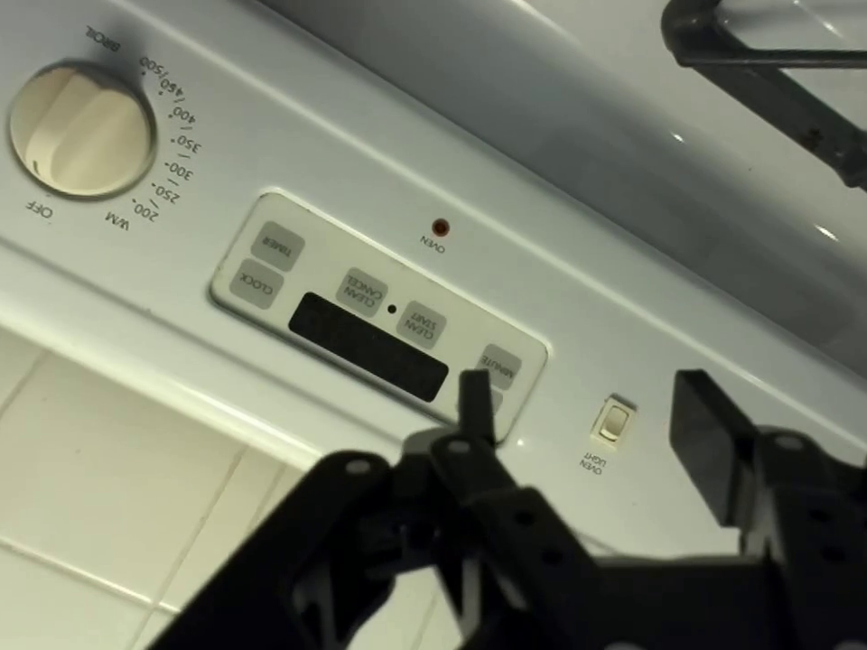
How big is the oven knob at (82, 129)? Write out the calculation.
True size ≈ 4.9 cm
Opposite edges: (39, 184), (121, 82)
Size in pixels = √((121 - 39)² + (184 - 82)²) = 131 px
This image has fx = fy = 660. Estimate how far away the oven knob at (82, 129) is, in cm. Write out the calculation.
Distance from the camera = focal length × true size / size in pixels = 660 × 4.9 / 131 = 24.7 cm
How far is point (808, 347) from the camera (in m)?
0.340
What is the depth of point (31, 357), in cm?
32.9
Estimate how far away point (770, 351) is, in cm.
32.9
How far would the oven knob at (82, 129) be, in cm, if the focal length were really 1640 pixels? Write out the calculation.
Distance from the camera = focal length × true size / size in pixels = 1640 × 4.9 / 131 = 61.3 cm
